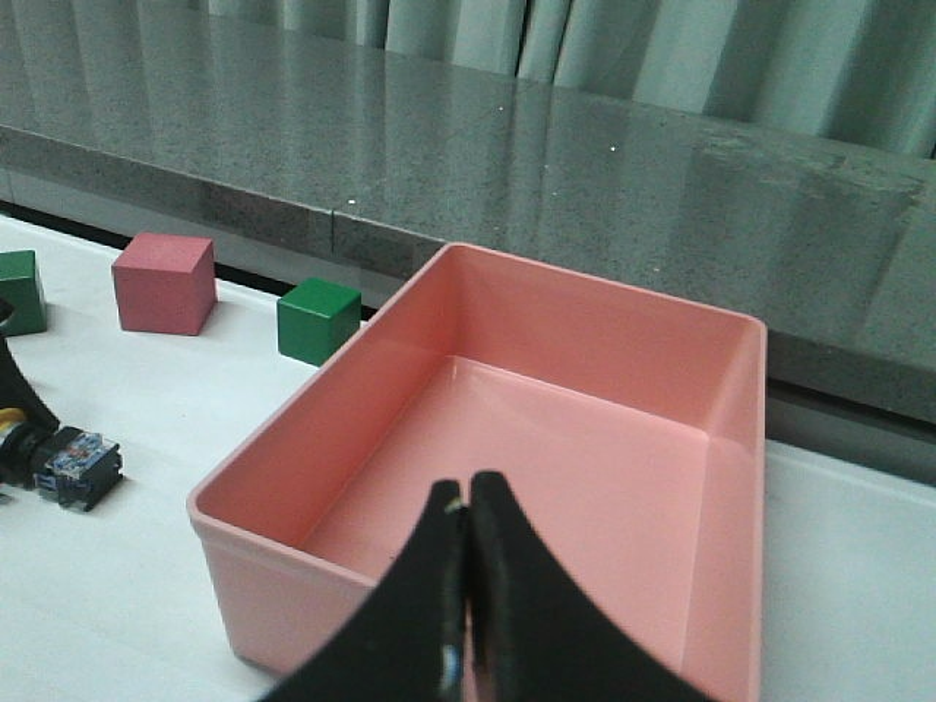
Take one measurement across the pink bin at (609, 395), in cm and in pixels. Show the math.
Physical size: about 25.7 cm
Edges: (238, 449), (762, 483)
Size in pixels = sqrt((762 - 238)^2 + (483 - 449)^2) = 525 px
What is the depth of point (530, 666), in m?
0.07
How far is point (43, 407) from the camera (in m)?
0.45
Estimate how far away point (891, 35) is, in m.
0.98
